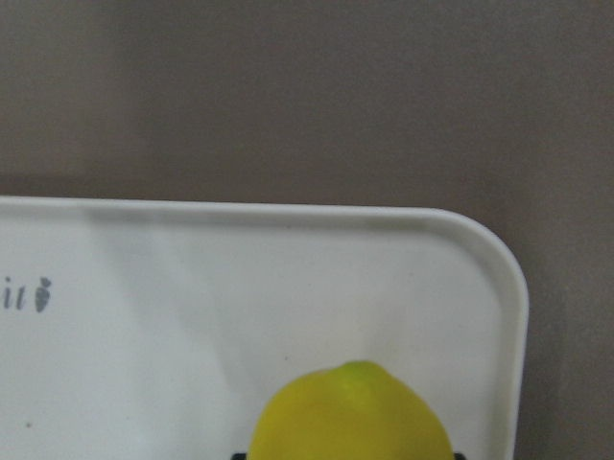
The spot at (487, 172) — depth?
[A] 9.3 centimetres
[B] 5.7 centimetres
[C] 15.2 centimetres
C
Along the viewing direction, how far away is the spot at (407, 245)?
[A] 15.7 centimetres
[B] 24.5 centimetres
A
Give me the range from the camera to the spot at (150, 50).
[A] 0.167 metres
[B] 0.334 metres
A
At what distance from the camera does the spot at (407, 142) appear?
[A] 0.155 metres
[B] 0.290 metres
A
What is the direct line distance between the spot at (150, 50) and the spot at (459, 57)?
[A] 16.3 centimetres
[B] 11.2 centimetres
B
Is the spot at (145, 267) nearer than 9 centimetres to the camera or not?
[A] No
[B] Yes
A
